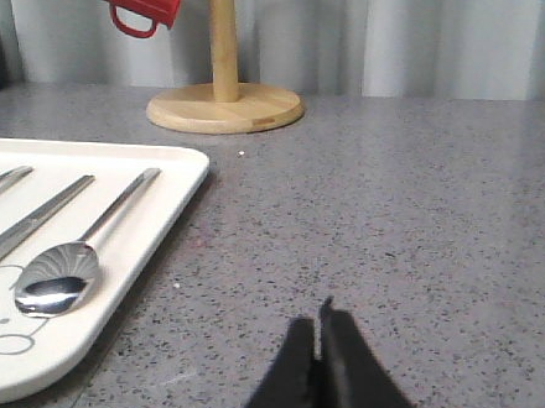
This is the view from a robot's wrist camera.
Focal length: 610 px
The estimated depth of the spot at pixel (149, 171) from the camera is 45.4 cm.
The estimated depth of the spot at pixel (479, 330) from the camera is 27.6 cm.
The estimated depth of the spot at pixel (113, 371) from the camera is 25.8 cm.
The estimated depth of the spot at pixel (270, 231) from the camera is 36.9 cm.
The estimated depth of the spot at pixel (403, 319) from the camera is 28.5 cm.
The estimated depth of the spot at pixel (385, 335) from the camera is 27.4 cm.
